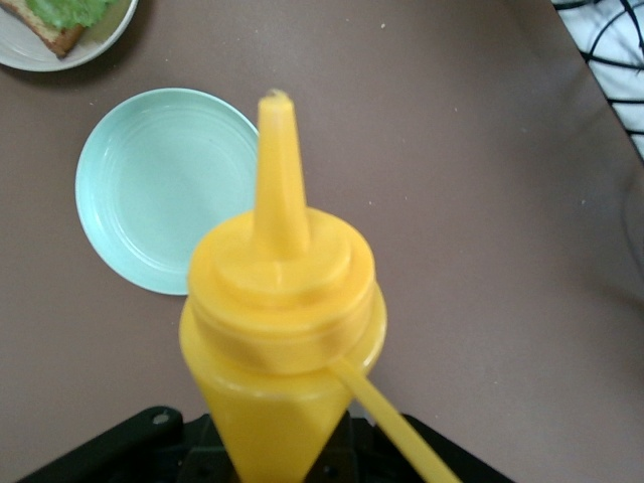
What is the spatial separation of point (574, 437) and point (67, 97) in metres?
0.65

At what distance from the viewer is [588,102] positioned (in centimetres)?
39.5

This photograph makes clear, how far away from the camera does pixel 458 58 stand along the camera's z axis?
0.39 meters

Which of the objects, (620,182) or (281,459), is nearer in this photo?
(281,459)

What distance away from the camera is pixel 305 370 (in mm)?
101

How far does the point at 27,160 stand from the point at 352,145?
0.34 m

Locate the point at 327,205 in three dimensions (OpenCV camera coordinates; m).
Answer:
(0.003, -0.039, 0.404)

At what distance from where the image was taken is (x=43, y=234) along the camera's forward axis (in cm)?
40.6

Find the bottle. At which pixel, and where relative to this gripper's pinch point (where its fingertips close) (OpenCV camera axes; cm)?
(282,332), offset (0.0, -3.7, -6.7)

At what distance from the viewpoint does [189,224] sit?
15.74 inches

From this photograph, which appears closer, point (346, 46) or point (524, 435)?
point (346, 46)

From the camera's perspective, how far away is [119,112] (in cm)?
36.8

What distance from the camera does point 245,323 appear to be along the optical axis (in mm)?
96

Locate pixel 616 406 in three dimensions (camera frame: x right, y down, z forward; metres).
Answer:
(0.322, 0.180, 0.426)

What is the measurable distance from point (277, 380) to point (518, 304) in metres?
0.39

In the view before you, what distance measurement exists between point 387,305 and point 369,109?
8.05 inches

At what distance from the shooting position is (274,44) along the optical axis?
0.39m

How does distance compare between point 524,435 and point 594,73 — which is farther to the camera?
point 524,435
